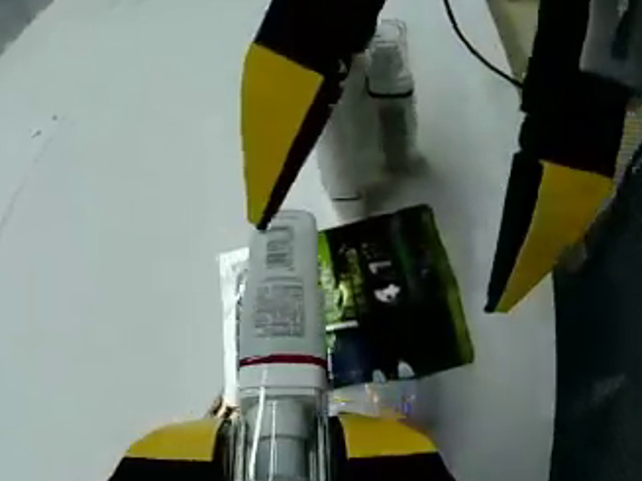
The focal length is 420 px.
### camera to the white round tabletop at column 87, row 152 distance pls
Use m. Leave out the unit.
0.426

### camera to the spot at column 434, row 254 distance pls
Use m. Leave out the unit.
0.274

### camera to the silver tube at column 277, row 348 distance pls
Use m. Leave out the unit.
0.126

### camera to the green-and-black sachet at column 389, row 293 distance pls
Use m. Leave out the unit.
0.265

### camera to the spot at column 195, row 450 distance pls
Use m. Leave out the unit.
0.083

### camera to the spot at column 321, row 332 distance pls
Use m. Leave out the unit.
0.138

